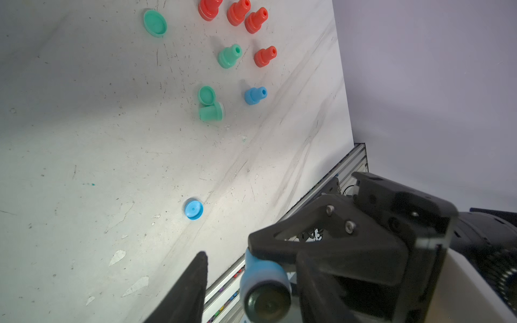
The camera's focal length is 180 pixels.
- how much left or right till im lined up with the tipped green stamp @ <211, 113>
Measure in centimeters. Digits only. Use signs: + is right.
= -6.2
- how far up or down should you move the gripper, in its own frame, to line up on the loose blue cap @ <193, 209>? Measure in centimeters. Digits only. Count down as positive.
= 9.7
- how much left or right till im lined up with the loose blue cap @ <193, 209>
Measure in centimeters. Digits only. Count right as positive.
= -9.1
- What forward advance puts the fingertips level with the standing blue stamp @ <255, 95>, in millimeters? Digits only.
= 258
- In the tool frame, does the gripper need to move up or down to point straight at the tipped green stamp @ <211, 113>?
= up
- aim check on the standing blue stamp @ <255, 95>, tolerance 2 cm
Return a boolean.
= False
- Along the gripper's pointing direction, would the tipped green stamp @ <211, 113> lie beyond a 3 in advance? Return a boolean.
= True
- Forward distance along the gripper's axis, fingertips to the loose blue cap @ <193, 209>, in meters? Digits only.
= 0.148
